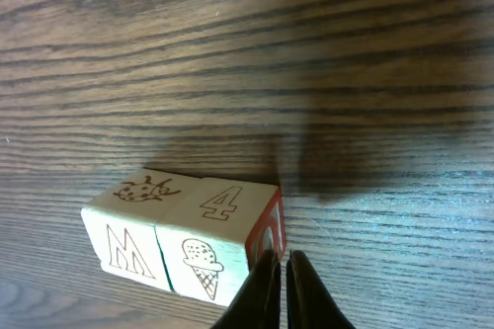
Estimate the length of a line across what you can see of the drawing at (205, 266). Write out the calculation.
Real span ≈ 1.5 cm
Edge pixels: (187, 240), (217, 282)
Span in the image = √((217 − 187)² + (282 − 240)²) = 52 px
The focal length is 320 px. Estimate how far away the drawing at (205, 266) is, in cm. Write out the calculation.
Depth = focal length × real span ÷ span in the image = 320 × 1.5 ÷ 52 = 9.2 cm
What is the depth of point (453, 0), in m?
0.073
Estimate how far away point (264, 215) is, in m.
0.099
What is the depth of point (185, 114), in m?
0.112
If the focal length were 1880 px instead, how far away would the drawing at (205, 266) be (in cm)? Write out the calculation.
Depth = focal length × real span ÷ span in the image = 1880 × 1.5 ÷ 52 = 54.2 cm
